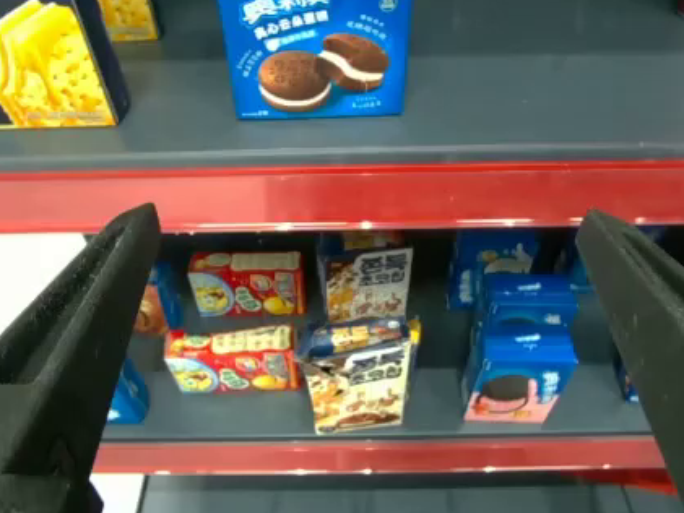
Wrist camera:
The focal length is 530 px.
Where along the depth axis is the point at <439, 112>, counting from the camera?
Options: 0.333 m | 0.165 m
0.333 m

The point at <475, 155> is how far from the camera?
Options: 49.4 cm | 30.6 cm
30.6 cm

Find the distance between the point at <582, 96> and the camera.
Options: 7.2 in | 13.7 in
13.7 in

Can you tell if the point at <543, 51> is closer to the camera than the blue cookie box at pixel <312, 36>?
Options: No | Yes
No

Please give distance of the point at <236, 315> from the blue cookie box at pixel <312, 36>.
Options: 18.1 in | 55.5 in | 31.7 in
18.1 in

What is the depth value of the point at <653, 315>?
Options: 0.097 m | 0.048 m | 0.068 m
0.097 m

